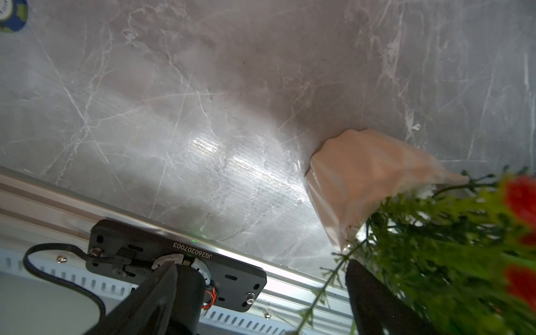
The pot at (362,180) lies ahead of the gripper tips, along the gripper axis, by 3.7 centimeters.
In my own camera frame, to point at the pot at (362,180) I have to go up.
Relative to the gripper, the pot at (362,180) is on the right.
